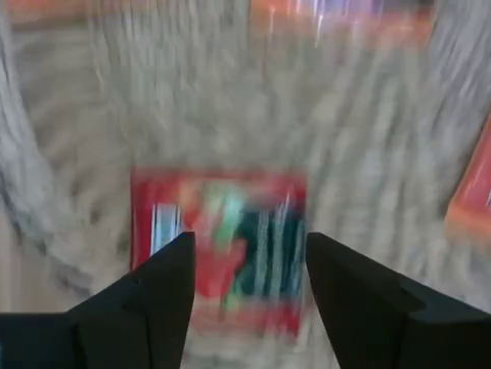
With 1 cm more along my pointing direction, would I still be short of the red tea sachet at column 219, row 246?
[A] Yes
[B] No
[A]
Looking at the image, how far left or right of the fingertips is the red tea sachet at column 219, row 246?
Left: 1.2 cm.
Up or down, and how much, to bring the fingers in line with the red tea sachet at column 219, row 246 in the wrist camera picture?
Down: 1.6 cm.
